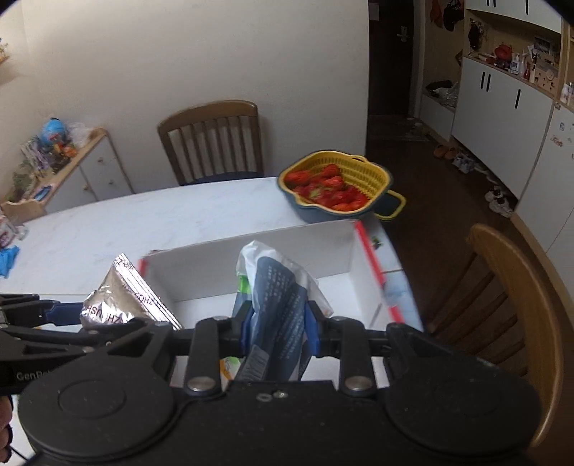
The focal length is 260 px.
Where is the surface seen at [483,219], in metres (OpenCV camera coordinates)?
(1.397, -0.179, 1.456)

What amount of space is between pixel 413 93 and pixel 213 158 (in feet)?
8.07

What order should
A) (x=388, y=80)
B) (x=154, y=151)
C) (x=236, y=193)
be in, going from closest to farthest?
(x=236, y=193)
(x=154, y=151)
(x=388, y=80)

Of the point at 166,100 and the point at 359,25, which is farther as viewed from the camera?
the point at 166,100

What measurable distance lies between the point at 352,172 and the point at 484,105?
192.5 centimetres

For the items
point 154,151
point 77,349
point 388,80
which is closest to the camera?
point 77,349

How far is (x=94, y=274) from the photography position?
451 millimetres

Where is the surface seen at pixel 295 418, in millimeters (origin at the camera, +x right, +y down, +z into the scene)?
(3, 36, 47)

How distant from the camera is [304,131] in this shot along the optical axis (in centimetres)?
120.6

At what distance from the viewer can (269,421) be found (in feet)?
0.15

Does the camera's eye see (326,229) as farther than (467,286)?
No

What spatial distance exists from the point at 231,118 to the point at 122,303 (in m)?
1.10

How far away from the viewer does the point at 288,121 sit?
3.822 ft

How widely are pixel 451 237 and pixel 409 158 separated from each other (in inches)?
37.10

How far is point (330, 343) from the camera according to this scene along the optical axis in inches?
3.78

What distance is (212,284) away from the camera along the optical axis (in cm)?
37.0

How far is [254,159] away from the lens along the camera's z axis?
1.21 metres

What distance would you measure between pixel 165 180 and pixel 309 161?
108.3 centimetres

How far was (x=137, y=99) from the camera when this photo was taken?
3.213 ft

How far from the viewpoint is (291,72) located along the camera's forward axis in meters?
0.99

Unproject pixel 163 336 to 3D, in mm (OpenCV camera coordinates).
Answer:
(-39, 30, 79)

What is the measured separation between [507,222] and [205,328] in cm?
210.7

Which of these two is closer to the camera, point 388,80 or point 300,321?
point 300,321
